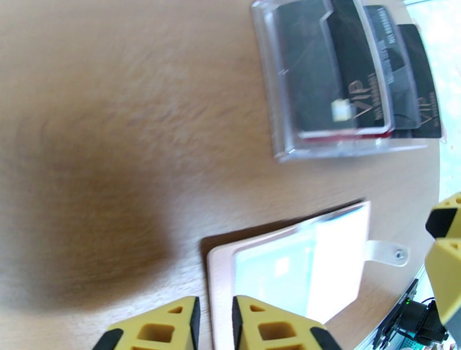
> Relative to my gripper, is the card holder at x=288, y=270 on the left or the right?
right
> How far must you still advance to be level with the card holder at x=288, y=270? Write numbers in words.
four centimetres
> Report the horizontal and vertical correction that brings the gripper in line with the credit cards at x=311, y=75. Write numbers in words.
right by five centimetres, up by eight centimetres
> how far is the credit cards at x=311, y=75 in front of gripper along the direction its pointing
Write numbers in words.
seven centimetres
